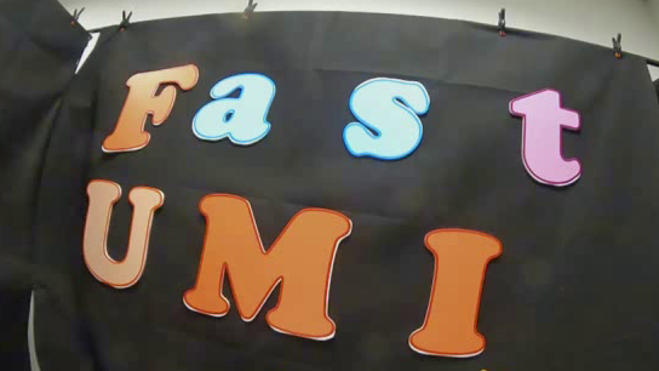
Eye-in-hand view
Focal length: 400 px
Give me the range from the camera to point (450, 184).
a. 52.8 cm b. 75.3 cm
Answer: b.
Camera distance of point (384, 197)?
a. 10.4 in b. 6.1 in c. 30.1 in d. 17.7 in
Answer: c.
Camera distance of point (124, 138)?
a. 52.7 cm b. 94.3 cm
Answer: b.
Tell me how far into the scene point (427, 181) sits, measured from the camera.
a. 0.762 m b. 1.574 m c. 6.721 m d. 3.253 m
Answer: a.
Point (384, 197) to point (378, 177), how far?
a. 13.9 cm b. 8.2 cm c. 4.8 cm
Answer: c.
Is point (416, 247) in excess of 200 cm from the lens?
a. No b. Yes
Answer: a.
